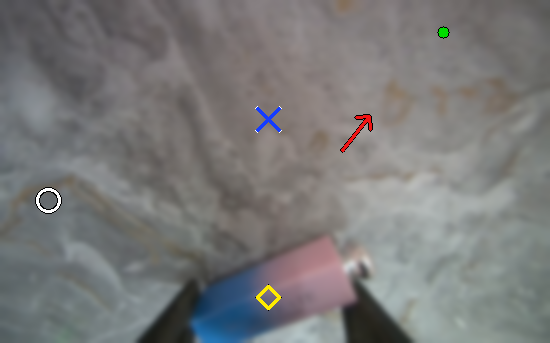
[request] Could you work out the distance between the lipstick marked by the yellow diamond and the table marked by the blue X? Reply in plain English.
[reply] Close to 0.066 meters.
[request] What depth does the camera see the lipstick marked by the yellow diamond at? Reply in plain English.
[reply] About 0.077 meters.
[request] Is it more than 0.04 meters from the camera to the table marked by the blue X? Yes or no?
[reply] yes
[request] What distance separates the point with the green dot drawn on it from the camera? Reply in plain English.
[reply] Around 0.069 meters.
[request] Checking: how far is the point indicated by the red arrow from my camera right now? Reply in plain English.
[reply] 0.077 meters, roughly.
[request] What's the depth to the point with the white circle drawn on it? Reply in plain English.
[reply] The point with the white circle drawn on it sits about 0.081 meters away.
